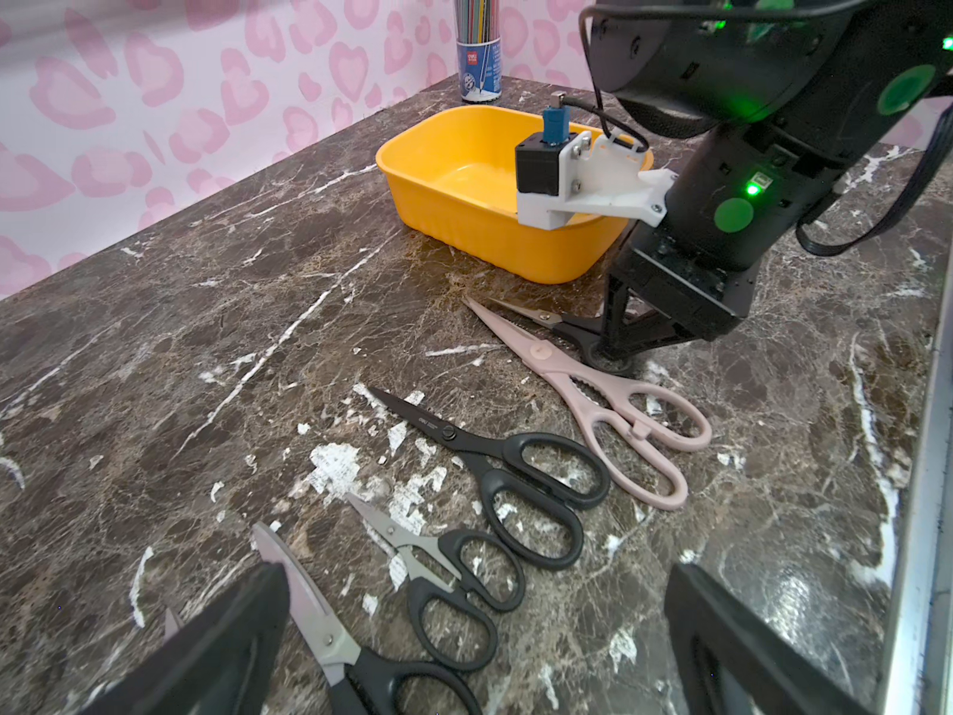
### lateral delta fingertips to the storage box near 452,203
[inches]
left 0.7

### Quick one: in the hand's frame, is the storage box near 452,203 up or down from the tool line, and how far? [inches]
up 1.7

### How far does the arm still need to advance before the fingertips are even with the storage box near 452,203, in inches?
11.7

